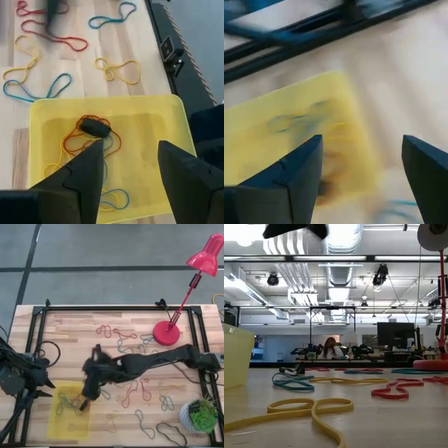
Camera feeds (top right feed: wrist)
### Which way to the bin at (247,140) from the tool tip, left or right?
left

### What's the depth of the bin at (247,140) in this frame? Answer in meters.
0.367 meters

